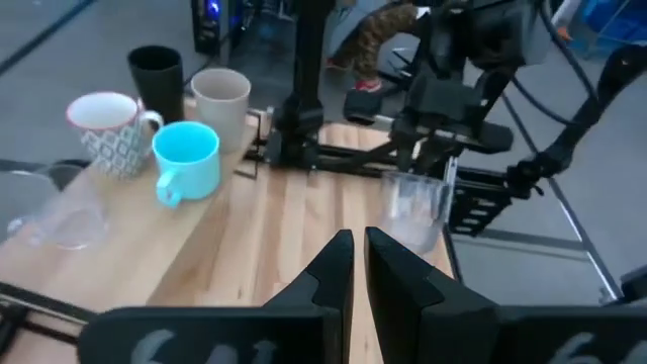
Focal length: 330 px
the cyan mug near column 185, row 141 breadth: 8.0cm
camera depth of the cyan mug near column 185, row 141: 48.6cm
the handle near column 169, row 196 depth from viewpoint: 44.1cm
